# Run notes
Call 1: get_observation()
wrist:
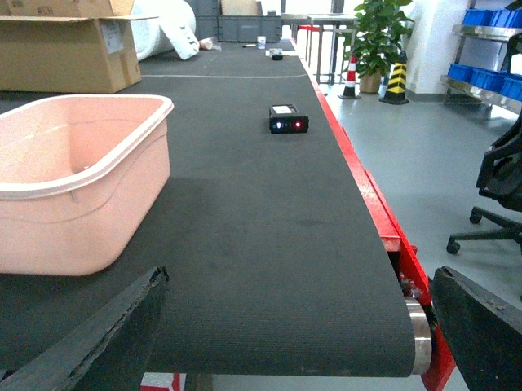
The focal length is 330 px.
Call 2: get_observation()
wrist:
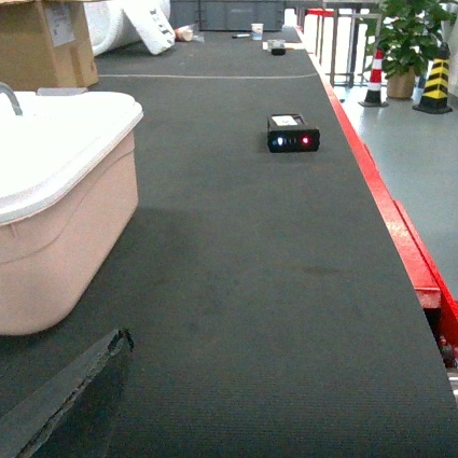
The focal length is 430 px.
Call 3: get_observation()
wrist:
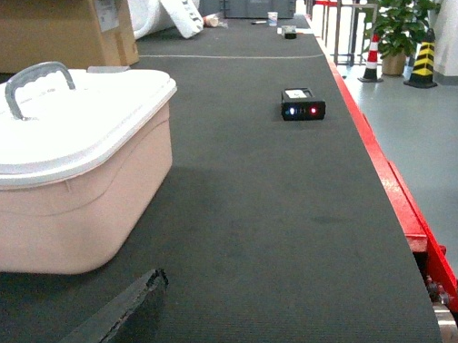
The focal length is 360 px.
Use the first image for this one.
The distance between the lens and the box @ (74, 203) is three hundred twenty-six millimetres.
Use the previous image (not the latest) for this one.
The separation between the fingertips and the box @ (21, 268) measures three hundred sixteen millimetres.
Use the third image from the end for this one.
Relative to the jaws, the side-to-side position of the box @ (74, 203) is two hundred five millimetres to the left.
